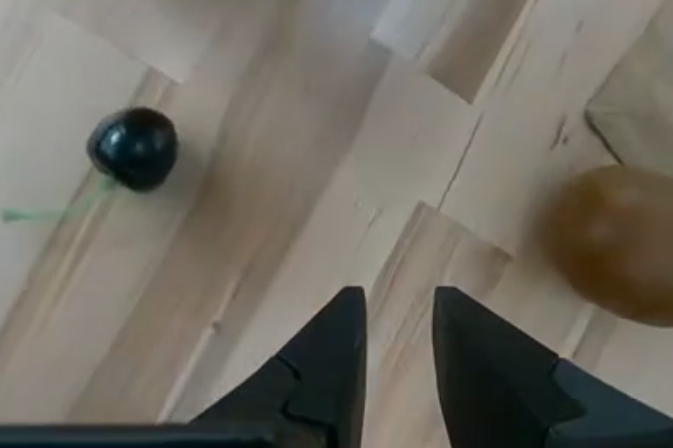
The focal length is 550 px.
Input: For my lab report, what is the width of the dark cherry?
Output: Side to side, the width of the dark cherry is about 23mm.
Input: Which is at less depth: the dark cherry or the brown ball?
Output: Of the dark cherry and the brown ball, nearest the camera position is the dark cherry.
